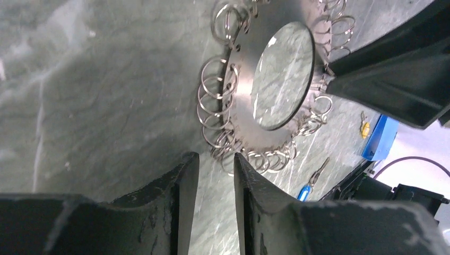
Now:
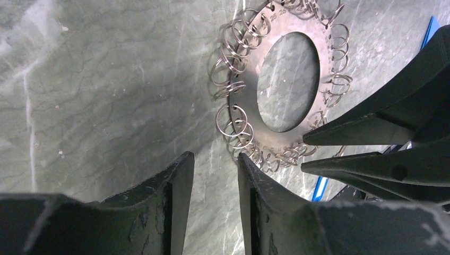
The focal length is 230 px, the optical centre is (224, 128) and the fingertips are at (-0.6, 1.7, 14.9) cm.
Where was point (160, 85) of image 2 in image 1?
[177, 99]
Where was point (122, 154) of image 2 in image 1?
[129, 167]
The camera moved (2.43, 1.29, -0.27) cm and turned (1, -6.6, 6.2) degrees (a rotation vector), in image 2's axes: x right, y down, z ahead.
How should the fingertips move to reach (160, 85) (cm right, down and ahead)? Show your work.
Match in image 1: (177, 99)
Lens distortion: small
Corrected for the turn = (177, 99) rotated by (-1, 6.6, -6.2) degrees = (202, 107)
Parallax in x = 202 - 160 = 42 px
Pixels from centre = 202 - 224 = -22 px
Depth = (focal length * move right - pixels from centre * move ahead) / parallax = (230 * 2.43 - (-22) * (-0.27)) / 42 = (558.9 - 5.94) / 42 = 552.96 / 42 = 13.2 cm
Right of the camera = (x - centre x) * depth / focal length = (160 - 224) * 13.2 / 230 = -3.7 cm
Down from the camera = (y - centre y) * depth / focal length = (85 - 128) * 13.2 / 230 = -2.5 cm
From the fingertips = (right, down, depth) - fingertips = (-3.7, -2.5, 13.2) - (-0.6, 1.7, 14.9) = (-3.1, -4.2, -1.7) cm
Would closing now pinch that exact spot? no
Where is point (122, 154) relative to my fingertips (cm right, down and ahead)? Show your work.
Match in image 1: (129, 167)
Lens distortion: small
Corrected for the turn = (129, 167) rotated by (-1, 6.6, -6.2) degrees = (163, 178)
Parallax in x = 163 - 122 = 41 px
Pixels from centre = 163 - 224 = -61 px
Depth = (focal length * move right - pixels from centre * move ahead) / parallax = (230 * 2.43 - (-61) * (-0.27)) / 41 = (558.9 - 16.47) / 41 = 542.43 / 41 = 13.2 cm
Right of the camera = (x - centre x) * depth / focal length = (122 - 224) * 13.2 / 230 = -5.9 cm
Down from the camera = (y - centre y) * depth / focal length = (154 - 128) * 13.2 / 230 = 1.5 cm
From the fingertips = (right, down, depth) - fingertips = (-5.9, 1.5, 13.2) - (-0.6, 1.7, 14.9) = (-5.3, -0.2, -1.7) cm
Would closing now pinch that exact spot? no
